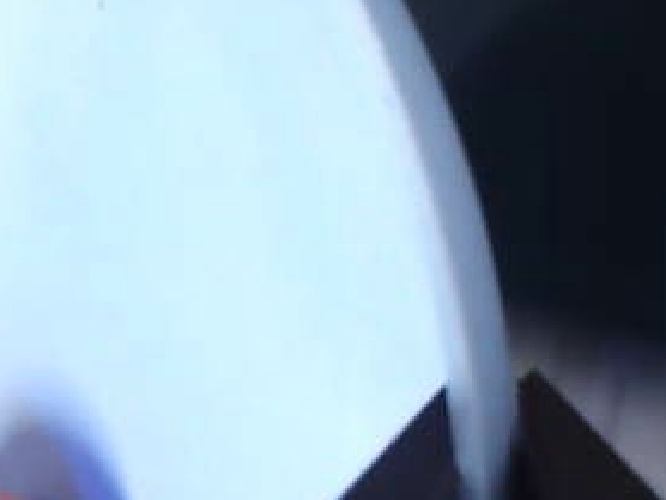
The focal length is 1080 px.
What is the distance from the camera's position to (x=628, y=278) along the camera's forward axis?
0.202 meters

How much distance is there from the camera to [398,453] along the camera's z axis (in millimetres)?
104

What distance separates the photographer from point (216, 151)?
0.530 feet

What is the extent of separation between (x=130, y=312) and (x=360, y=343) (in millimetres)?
59

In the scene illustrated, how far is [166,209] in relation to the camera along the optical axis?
175mm

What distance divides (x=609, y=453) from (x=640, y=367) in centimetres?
10.9

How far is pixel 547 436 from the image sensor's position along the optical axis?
0.105 m

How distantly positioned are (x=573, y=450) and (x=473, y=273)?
2.0 cm

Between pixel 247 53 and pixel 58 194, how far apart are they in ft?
0.211

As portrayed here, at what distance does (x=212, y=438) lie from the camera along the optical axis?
174 mm

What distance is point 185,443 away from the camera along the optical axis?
0.181 meters

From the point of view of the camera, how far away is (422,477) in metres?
0.098

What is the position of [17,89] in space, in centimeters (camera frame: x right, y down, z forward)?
(-5.6, -2.9, 20.4)

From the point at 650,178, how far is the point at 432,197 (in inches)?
4.48

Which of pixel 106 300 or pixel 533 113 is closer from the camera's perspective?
pixel 106 300

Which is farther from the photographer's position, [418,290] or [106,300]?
[106,300]

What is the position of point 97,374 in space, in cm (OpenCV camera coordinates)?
(-4.0, 2.1, 19.8)

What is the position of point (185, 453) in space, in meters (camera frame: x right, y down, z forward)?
(-0.023, 0.032, 0.181)

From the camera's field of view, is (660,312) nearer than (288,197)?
No

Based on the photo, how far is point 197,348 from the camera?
0.574 feet

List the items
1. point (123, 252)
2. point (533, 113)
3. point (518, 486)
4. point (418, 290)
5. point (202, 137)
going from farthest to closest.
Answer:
point (533, 113) > point (123, 252) > point (202, 137) > point (418, 290) > point (518, 486)

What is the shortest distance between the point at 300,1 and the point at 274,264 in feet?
0.127

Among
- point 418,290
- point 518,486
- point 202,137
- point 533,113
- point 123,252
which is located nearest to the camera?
point 518,486
